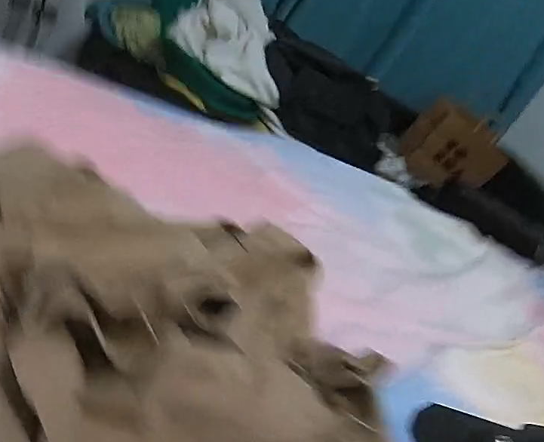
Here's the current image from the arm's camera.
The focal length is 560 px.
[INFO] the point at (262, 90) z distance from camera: 149 centimetres
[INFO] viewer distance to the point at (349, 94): 168 centimetres
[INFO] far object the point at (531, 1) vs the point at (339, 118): the point at (531, 1)
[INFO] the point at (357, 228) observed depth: 71 centimetres
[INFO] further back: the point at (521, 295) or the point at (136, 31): the point at (136, 31)
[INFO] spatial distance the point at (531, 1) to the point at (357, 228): 212 centimetres
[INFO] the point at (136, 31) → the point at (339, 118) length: 63 centimetres
